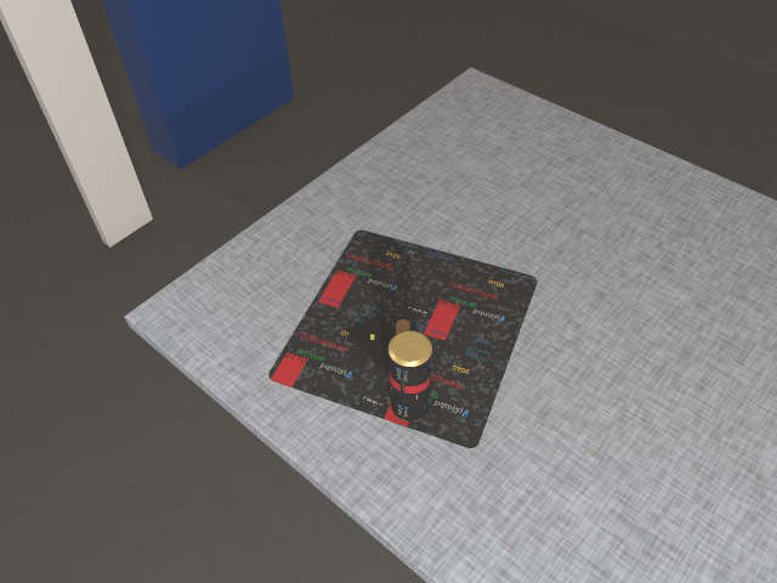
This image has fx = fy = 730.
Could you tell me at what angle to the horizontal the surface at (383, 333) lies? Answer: ~0 deg
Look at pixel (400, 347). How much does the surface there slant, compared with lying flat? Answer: ~0 deg
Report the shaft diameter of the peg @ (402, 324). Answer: ~1.9cm
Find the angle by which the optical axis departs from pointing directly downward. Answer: ~41 deg
